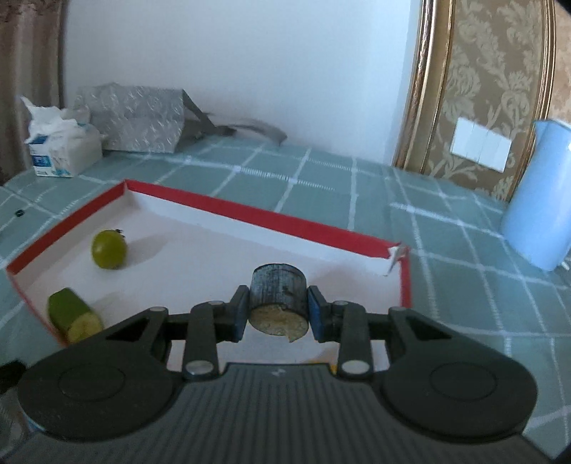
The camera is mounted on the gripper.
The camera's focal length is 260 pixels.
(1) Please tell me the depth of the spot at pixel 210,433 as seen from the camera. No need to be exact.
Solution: About 4 cm
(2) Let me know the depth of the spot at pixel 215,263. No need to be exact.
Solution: About 23 cm
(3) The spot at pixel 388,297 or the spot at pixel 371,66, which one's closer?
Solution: The spot at pixel 388,297
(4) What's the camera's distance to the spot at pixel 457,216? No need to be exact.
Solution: About 37 cm
